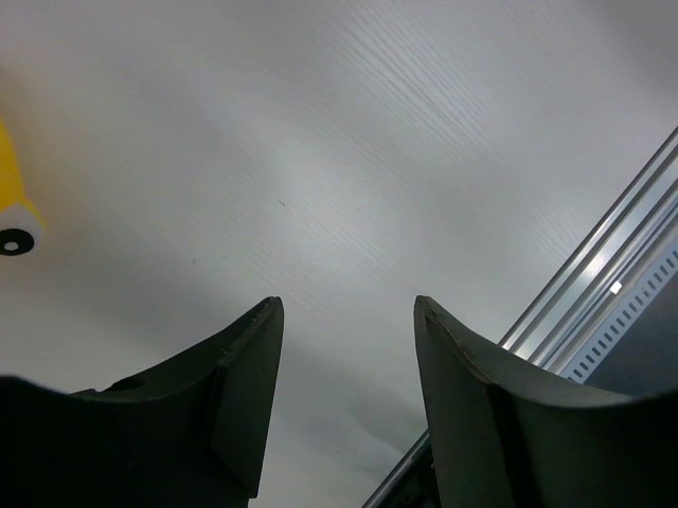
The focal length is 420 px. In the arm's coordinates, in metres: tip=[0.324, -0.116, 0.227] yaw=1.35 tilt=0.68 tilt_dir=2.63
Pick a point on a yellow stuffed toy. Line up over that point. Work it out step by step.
Yellow stuffed toy: at (22, 224)
Where the gripper would land: (292, 223)
Offset right in the picture ≈ -0.177 m
Offset up in the picture ≈ 0.015 m
Picture right, in the arm's axes = (cos(yaw), sin(yaw)) = (cos(1.35), sin(1.35)) = (0.219, 0.976)
Picture up, in the arm's axes = (-sin(yaw), cos(yaw)) = (-0.976, 0.219)
Move = offset right × picture right + offset up × picture up = -0.177 × (0.219, 0.976) + 0.015 × (-0.976, 0.219) = (-0.053, -0.169) m
Goal = tip + move = (0.324, -0.116) + (-0.053, -0.169) = (0.271, -0.285) m
Length of the move = √((-0.053)² + (-0.169)²) = 0.177 m
Already lined up (within 0.02 m)? 0.177 ≥ 0.02, so no
